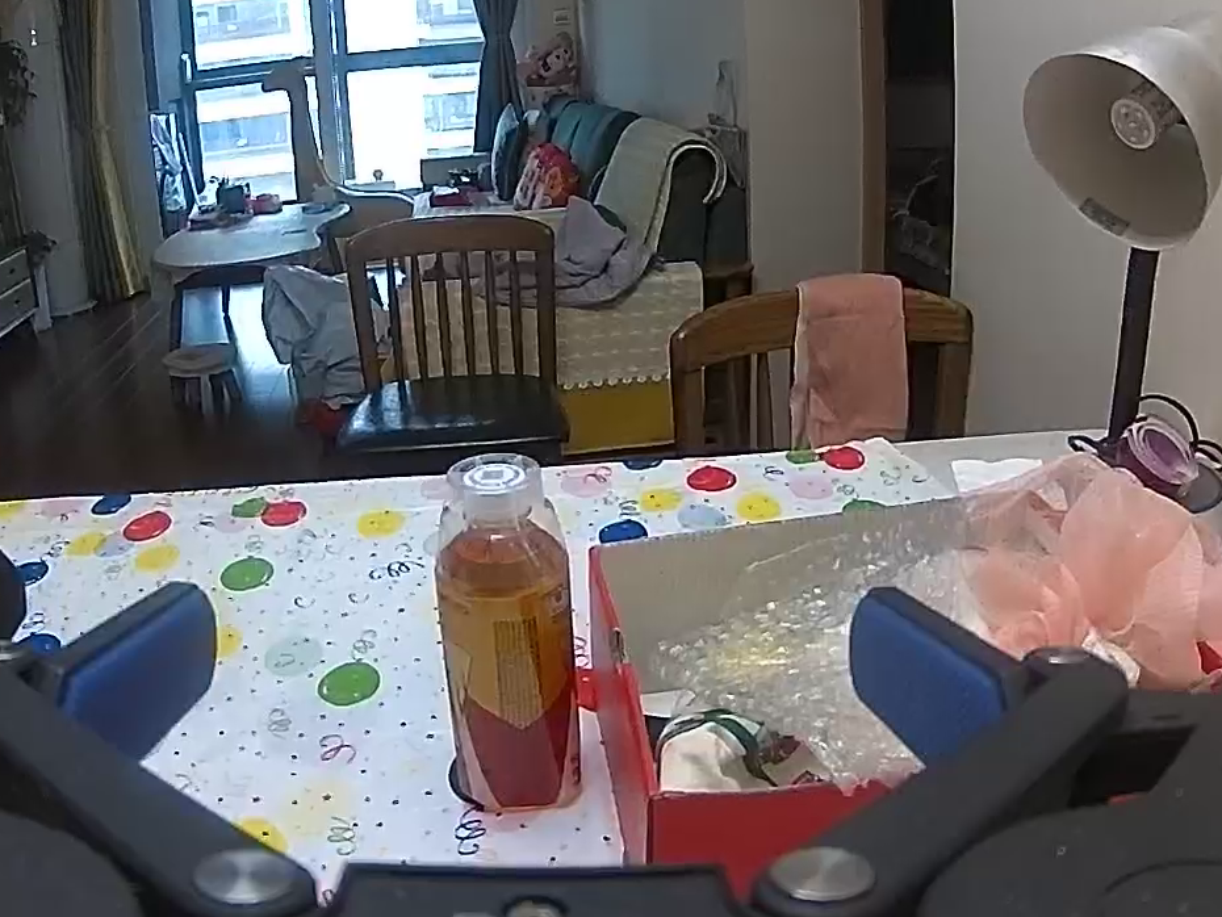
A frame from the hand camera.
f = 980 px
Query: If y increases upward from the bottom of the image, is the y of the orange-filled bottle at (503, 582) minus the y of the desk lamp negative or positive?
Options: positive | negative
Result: negative
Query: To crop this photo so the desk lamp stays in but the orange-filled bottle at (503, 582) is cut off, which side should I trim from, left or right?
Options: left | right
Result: left
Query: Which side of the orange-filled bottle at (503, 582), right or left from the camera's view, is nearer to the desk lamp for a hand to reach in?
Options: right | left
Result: right
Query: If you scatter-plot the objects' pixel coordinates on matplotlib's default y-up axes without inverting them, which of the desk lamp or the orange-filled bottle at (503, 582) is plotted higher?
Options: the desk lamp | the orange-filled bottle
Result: the orange-filled bottle
